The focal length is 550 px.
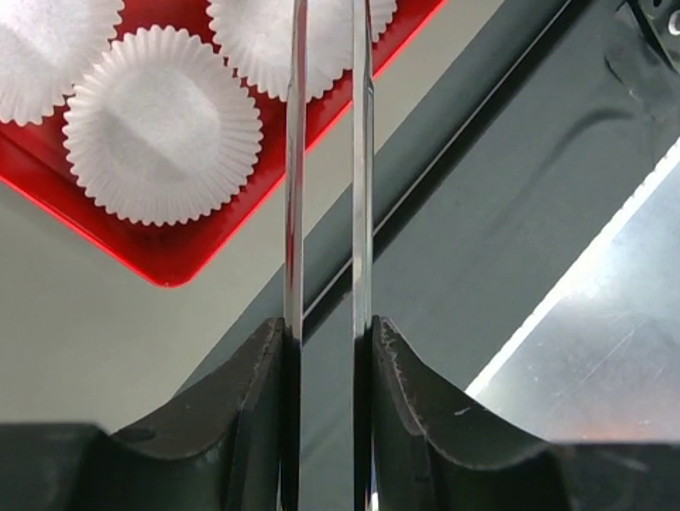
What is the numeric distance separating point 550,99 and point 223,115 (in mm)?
191

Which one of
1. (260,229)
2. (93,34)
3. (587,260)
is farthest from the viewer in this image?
(587,260)

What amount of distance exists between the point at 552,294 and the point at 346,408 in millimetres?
153

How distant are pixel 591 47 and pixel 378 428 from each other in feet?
0.930

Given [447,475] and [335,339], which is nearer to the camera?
[447,475]

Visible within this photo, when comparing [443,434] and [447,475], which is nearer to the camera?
[447,475]

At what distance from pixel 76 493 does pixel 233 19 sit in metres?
0.210

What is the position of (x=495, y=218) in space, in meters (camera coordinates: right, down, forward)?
(0.091, -0.022, 0.324)

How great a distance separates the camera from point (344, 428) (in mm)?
334

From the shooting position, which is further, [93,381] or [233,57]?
[93,381]

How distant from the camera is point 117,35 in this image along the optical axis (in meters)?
0.203

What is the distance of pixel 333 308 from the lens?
0.307m

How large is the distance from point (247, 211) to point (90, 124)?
68 mm

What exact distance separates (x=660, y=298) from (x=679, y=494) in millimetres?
428

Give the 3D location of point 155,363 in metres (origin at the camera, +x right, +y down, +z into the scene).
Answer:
(-0.094, 0.055, 0.278)

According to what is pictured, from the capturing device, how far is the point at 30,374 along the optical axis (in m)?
0.255

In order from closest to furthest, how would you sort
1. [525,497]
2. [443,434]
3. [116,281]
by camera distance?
[525,497] < [443,434] < [116,281]

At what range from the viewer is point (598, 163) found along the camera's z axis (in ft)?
1.106

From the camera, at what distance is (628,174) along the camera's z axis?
13.72 inches

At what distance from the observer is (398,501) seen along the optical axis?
8.2 cm

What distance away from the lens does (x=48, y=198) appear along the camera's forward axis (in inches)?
7.23

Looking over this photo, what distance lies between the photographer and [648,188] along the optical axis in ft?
1.183

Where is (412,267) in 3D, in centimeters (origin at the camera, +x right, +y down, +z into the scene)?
(4.1, 0.7, 31.5)
